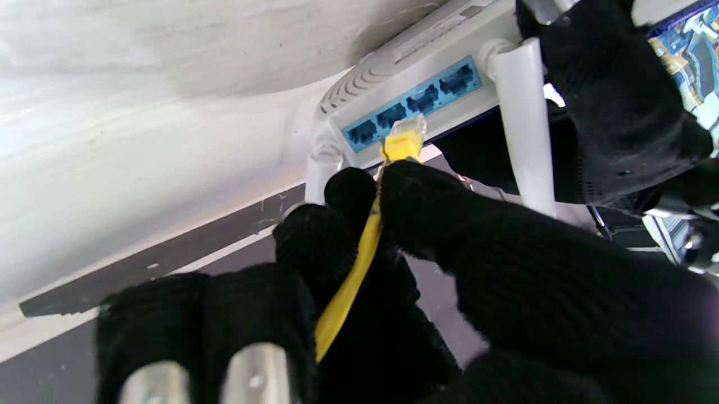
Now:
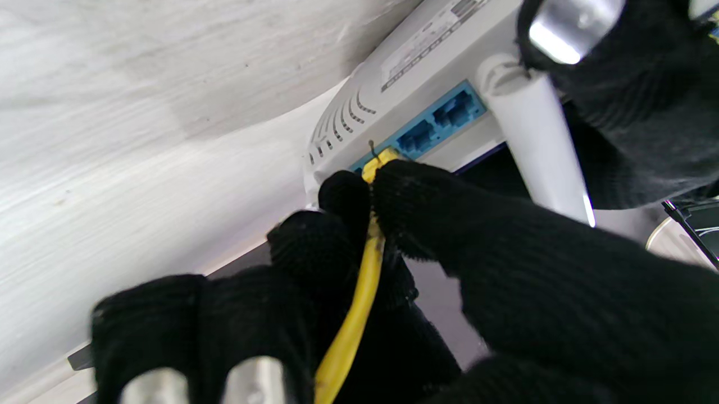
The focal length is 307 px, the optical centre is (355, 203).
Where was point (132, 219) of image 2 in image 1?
[139, 166]
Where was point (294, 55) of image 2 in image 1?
[318, 42]
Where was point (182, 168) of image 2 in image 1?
[198, 125]
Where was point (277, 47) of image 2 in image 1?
[309, 34]
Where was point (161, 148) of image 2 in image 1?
[189, 105]
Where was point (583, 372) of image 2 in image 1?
on the gripper
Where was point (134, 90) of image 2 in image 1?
[192, 52]
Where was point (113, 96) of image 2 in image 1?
[174, 55]
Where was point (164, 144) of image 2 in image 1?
[193, 102]
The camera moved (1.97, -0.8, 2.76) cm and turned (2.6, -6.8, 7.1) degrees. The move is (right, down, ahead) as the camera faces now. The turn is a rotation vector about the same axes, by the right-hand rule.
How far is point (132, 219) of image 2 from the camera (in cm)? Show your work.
Match in image 1: (139, 166)
Lens distortion: small
Without the rotation = (139, 166) rotated by (-2.6, 6.8, -7.1) degrees = (188, 205)
Disparity in x = 188 - 132 = 56 px
Pixels from centre = 188 - 355 = -167 px
Depth = (focal length * move right - pixels from centre * move ahead) / disparity = (307 * 1.97 - (-167) * 2.76) / 56 = (604.79 - (-460.92)) / 56 = 1065.71 / 56 = 19.0 cm
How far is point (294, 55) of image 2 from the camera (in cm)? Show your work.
Match in image 1: (318, 42)
Lens distortion: small
Without the rotation = (318, 42) rotated by (-2.6, 6.8, -7.1) degrees = (337, 64)
Disparity in x = 337 - 294 = 43 px
Pixels from centre = 337 - 355 = -18 px
Depth = (focal length * move right - pixels from centre * move ahead) / disparity = (307 * 1.97 - (-18) * 2.76) / 43 = (604.79 - (-49.68)) / 43 = 654.47 / 43 = 15.2 cm
